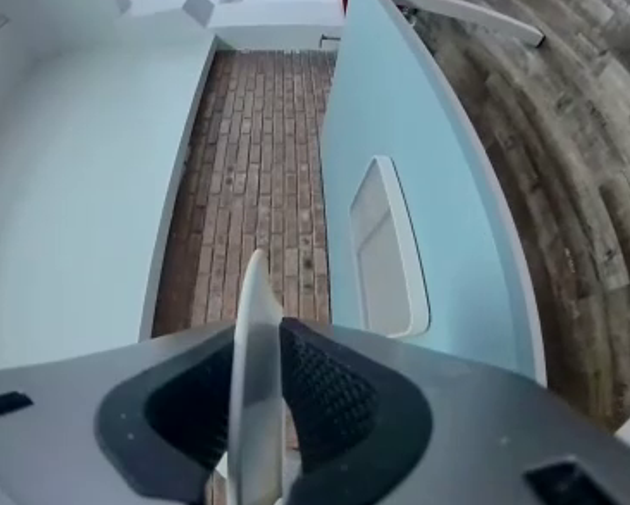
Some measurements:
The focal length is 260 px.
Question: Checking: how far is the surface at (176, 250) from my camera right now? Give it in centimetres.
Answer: 101.8 centimeters

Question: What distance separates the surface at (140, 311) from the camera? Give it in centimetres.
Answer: 80.4 centimeters

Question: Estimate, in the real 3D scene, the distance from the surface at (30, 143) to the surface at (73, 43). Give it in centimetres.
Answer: 111.9 centimeters

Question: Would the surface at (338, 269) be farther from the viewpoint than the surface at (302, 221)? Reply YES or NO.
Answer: NO

